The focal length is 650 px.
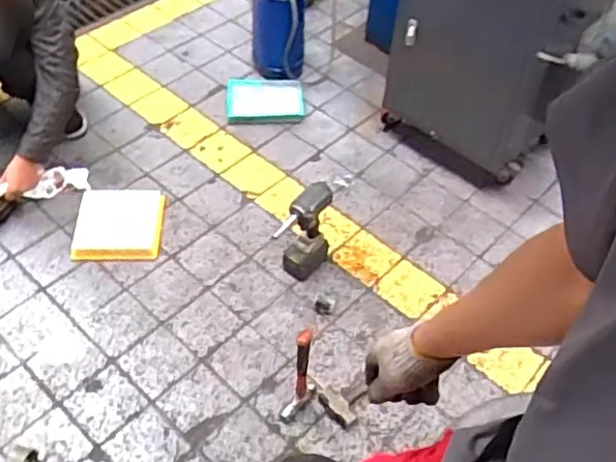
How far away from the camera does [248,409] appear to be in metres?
1.532

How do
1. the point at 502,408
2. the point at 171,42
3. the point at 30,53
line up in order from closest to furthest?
the point at 502,408
the point at 30,53
the point at 171,42

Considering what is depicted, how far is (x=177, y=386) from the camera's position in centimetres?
156.3

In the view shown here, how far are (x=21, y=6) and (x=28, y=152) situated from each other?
1.255ft

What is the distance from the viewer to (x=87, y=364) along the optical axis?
62.99 inches

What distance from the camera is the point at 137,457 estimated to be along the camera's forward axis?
4.760ft

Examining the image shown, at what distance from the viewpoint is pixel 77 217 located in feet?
5.967

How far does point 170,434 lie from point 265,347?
31.1 cm

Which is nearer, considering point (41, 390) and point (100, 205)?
point (41, 390)

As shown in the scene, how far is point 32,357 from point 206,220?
0.600 m

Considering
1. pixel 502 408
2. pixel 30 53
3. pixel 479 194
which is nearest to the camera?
pixel 502 408

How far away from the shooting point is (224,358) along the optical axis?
1.624m

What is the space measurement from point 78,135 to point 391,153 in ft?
3.305

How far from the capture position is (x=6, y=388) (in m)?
1.541

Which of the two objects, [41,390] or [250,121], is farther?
[250,121]

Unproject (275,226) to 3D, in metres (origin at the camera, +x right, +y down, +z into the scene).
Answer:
(-0.094, -0.014, 1.906)

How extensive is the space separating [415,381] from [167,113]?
5.409 feet

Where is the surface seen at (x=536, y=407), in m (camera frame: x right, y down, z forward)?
(0.150, 0.115, 0.426)

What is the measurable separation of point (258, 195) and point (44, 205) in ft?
2.056

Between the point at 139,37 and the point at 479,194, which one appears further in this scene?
the point at 139,37

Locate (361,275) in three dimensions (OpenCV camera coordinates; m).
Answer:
(0.150, 0.122, 1.808)

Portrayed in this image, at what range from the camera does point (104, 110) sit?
2158mm

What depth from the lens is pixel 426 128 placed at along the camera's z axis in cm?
201.7
